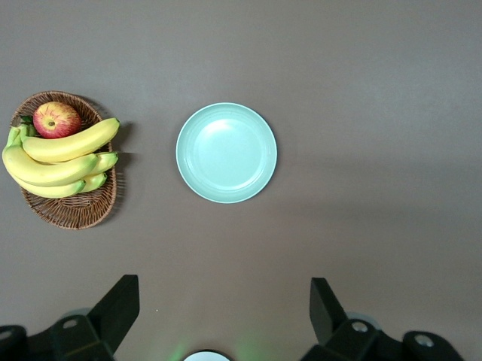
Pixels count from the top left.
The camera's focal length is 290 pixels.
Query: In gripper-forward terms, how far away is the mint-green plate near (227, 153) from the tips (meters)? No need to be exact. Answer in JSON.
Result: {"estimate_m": 0.44}
